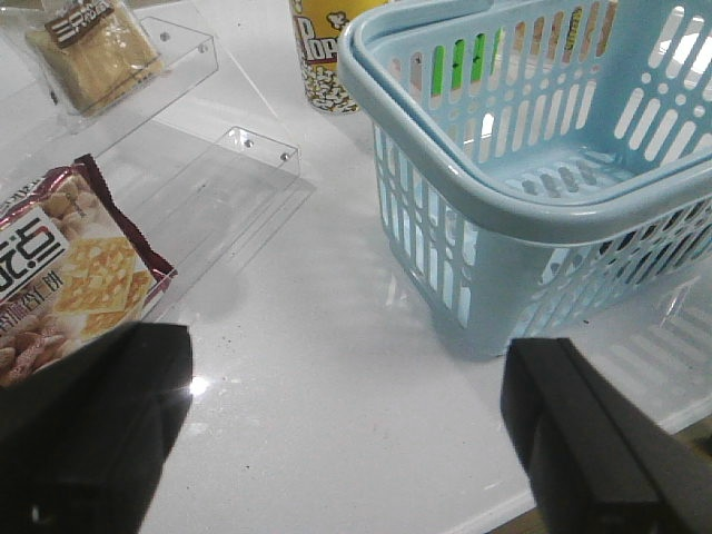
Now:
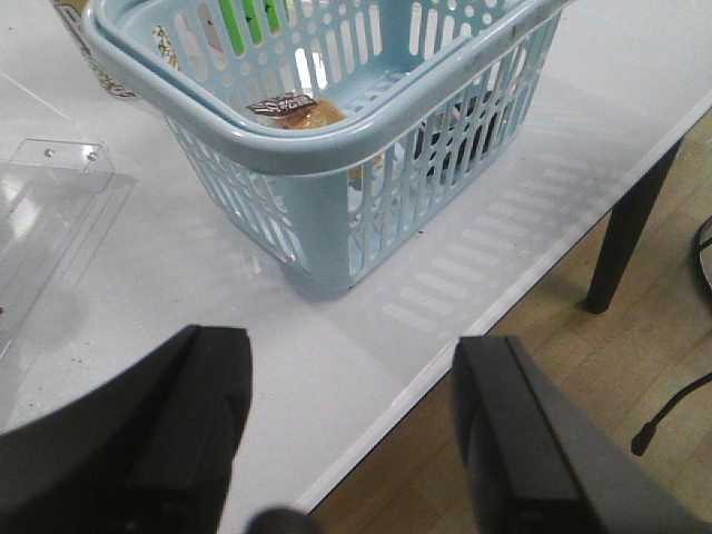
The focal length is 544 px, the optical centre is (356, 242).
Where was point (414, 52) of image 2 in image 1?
[619, 136]
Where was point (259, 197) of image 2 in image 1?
[447, 242]
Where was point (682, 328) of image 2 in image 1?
out of view
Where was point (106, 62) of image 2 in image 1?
[350, 83]
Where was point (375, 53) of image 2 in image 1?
[576, 127]
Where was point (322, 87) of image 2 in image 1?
[515, 147]
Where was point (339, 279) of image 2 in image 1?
[492, 345]
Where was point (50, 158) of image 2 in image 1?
[249, 148]
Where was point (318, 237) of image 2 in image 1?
[494, 299]
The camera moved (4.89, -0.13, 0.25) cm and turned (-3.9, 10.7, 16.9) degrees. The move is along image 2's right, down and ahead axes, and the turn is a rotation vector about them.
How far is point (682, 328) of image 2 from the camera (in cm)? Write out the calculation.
In image 1: out of view, so can't triangulate
Estimated depth ≈ 121.3 cm
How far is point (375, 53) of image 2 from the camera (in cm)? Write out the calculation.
In image 1: (576, 127)
Lens distortion: small
Corrected for the turn = (576, 127) rotated by (3.9, -10.7, -16.9) degrees = (423, 52)
Shift in x = 423 − 375 = 48 px
Pixels from centre = 423 − 356 = 67 px
Depth = (focal length × move right − pixels from centre × move ahead) / shift = (544 × 4.89 − 67 × 0.25) / 48 = (2660.16 − 16.75) / 48 = 2643.41 / 48 = 55.1 cm
